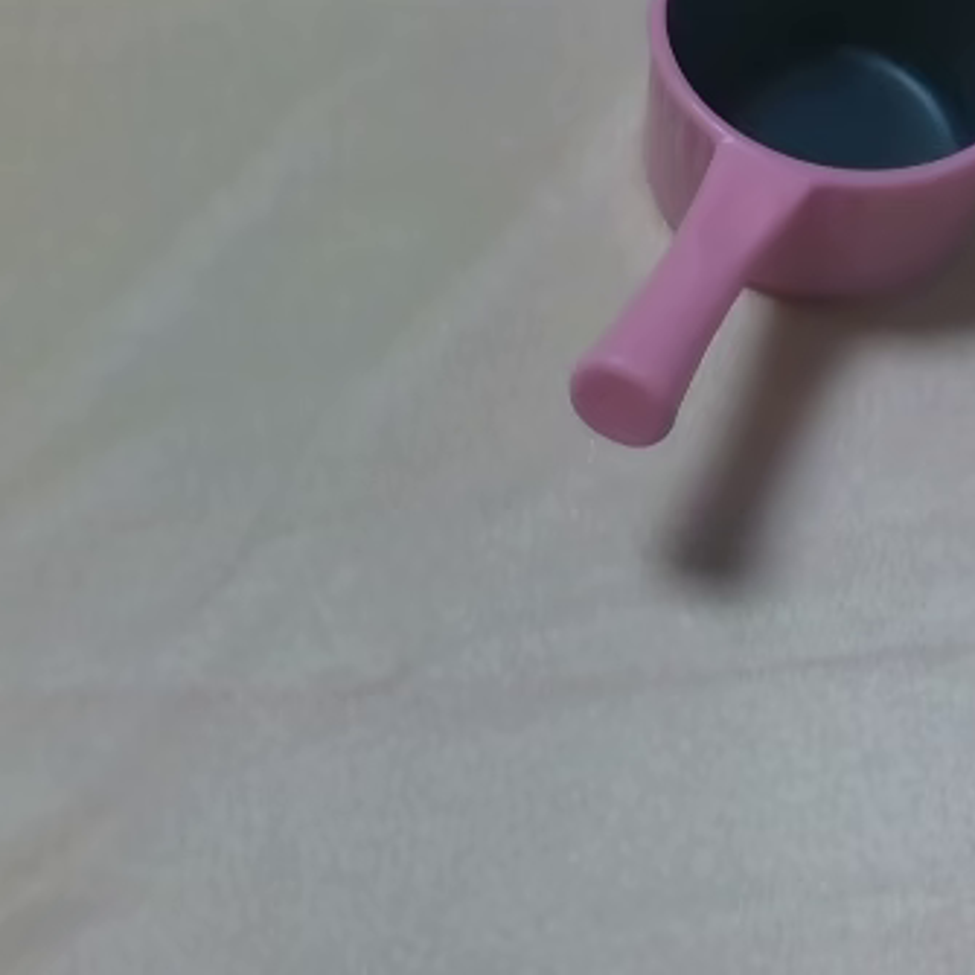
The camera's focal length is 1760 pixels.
I want to know the distance between the gripper fingertips and the small pink saucepan at (x=854, y=88). I need it in metres.
I'd put it at 0.347 metres.
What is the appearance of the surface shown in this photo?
The surface is pale and greyish, with faint, soft streaks running across it.
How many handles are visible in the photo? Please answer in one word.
One
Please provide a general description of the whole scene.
A pink pan-like vessel with a dark interior is partly visible in the upper right corner, with its handle pointing towards the lower left. It casts a soft shadow on a pale, greyish surface. The rest of the surface is empty.
